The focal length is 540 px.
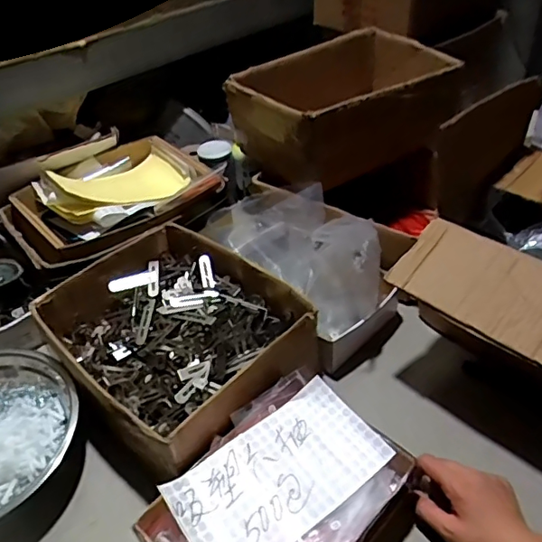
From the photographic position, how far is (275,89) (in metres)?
0.915

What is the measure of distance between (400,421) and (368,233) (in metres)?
0.247

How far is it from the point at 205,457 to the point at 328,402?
0.151 metres

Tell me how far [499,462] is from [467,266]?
235 millimetres

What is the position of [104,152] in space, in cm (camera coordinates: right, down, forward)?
(-30.2, -21.6, 97.2)

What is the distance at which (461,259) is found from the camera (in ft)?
2.018

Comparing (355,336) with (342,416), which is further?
(355,336)

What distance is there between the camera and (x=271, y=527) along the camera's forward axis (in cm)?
52.4

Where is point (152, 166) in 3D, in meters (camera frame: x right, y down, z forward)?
(-0.219, -0.192, 0.987)

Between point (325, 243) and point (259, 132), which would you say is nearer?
point (325, 243)

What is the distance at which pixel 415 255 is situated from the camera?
2.106 ft

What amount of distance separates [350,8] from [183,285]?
0.595 metres

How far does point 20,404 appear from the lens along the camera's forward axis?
692 millimetres

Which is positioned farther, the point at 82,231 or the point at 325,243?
the point at 82,231

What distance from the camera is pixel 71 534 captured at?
0.590 m

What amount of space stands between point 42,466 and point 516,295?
564mm

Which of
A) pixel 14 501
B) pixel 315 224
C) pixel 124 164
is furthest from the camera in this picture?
pixel 124 164

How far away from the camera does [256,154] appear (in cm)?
91.7

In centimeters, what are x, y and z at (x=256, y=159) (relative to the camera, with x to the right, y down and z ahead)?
(-2.6, -19.2, 92.2)

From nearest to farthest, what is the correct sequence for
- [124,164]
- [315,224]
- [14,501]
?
[14,501]
[315,224]
[124,164]

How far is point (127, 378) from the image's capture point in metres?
0.724

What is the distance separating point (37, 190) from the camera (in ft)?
2.955

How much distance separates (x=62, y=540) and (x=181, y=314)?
298 mm
